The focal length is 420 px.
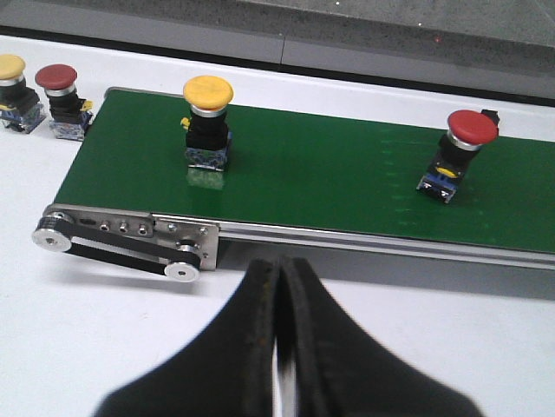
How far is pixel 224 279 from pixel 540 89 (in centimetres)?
53.8

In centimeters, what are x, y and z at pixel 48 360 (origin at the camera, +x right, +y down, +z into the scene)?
(-16.8, 12.5, 31.3)

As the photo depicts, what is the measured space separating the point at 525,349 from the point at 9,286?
43.5cm

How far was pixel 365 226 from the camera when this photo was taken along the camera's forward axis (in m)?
0.348

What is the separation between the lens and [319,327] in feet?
0.266

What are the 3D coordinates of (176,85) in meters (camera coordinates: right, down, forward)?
(-0.132, -0.135, 0.555)

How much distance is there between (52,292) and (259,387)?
1.122 feet

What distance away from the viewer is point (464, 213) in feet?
1.217

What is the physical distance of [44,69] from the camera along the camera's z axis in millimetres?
422

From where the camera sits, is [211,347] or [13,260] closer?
[211,347]

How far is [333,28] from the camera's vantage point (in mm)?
552

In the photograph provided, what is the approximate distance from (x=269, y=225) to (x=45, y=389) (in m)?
0.195

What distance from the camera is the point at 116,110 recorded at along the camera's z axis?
0.403 m

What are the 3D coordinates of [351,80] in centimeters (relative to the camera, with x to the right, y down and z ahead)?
(10.6, -15.7, 61.7)

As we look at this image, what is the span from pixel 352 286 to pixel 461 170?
0.138 meters

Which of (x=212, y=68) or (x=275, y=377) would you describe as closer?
(x=275, y=377)

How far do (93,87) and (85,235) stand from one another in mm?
283

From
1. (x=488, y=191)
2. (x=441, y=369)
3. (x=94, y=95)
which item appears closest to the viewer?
(x=441, y=369)

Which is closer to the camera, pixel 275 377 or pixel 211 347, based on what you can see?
pixel 211 347

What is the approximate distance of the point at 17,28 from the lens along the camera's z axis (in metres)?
0.586

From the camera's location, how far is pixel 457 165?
35.1 cm

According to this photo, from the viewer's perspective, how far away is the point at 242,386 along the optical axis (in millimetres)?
62

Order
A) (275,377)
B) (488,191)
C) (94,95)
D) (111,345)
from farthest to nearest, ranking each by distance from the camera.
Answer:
(94,95) → (488,191) → (111,345) → (275,377)
